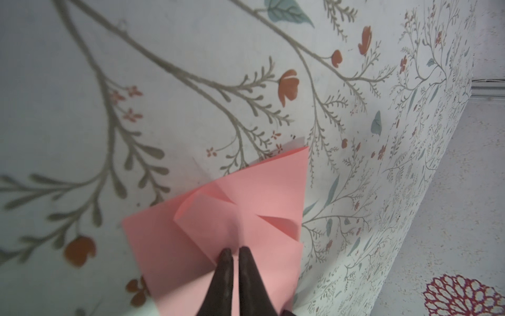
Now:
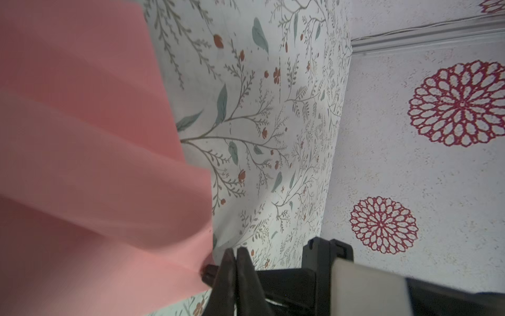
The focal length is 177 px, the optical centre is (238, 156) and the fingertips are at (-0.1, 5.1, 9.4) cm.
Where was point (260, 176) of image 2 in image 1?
[342, 243]
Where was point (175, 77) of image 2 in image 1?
[309, 181]
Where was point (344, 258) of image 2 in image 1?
out of view
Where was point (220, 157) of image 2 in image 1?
[319, 232]
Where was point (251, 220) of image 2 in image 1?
[325, 282]
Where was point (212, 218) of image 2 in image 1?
[299, 281]
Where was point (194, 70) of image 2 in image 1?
[322, 171]
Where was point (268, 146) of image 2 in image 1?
[356, 216]
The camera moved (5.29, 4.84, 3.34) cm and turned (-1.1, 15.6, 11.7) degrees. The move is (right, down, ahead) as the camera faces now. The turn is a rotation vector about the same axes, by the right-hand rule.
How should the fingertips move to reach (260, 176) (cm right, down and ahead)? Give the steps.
In image 1: (342, 243)
Lens distortion: small
Without the rotation = (342, 243) rotated by (1.1, -15.6, -11.7) degrees = (297, 213)
Shift in x = 297 - 260 = 37 px
Pixels from centre = 297 - 238 = 59 px
Depth = (focal length * move right - pixels from centre * move ahead) / shift = (177 * 5.29 - 59 * 3.34) / 37 = (936.33 - 197.06) / 37 = 739.27 / 37 = 20.0 cm
Right of the camera = (x - centre x) * depth / focal length = (260 - 238) * 20.0 / 177 = 2.5 cm
Down from the camera = (y - centre y) * depth / focal length = (176 - 156) * 20.0 / 177 = 2.3 cm
Offset = (right, down, depth) - fingertips = (2.5, 2.3, 20.0) - (-0.1, 5.1, 9.4) = (2.6, -2.8, 10.6) cm
Between the fingers? no
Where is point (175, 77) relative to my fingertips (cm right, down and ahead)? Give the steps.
In image 1: (309, 181)
Lens distortion: small, but non-square pixels can throw off triangulation
Depth by eye ≈ 10.0 cm
Right of the camera ≈ -3.5 cm
Down from the camera ≈ -4.1 cm
Offset = (right, down, depth) - fingertips = (-3.5, -4.1, 10.0) - (-0.1, 5.1, 9.4) = (-3.4, -9.2, 0.6) cm
Between the fingers? no
